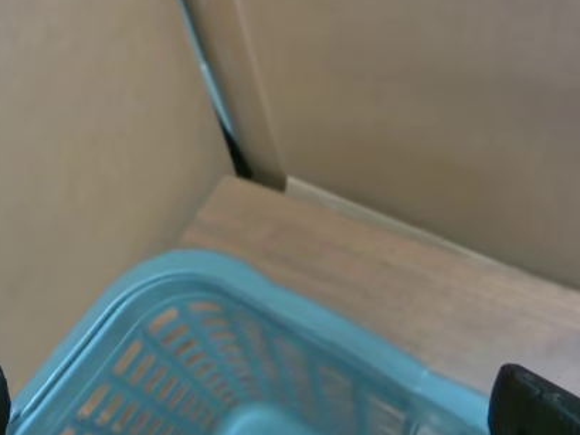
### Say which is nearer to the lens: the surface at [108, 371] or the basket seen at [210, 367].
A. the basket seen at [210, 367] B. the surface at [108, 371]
B.

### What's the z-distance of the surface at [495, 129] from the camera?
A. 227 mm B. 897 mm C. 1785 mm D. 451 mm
D.

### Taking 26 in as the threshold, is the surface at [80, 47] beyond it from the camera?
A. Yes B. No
B.

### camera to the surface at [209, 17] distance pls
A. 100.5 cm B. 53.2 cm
B.

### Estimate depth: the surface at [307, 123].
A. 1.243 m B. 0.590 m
B.

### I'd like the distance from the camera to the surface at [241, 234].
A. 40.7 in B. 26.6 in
B.

